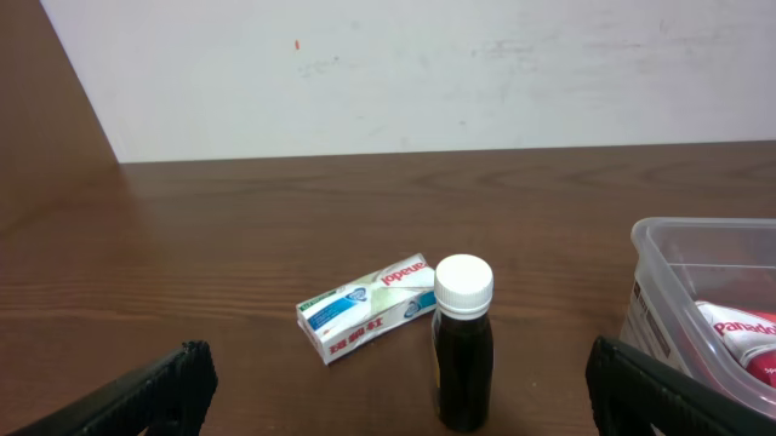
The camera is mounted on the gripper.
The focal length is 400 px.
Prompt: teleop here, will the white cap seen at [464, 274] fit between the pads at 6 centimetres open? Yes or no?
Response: yes

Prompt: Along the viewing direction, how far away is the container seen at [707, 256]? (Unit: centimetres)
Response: around 24.9 centimetres

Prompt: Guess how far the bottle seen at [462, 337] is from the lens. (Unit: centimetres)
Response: around 20.0 centimetres

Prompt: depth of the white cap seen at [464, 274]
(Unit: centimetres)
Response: around 19.7 centimetres

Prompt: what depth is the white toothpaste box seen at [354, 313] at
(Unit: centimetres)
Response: around 28.9 centimetres

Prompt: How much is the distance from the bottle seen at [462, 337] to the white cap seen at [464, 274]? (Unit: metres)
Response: around 0.033 metres

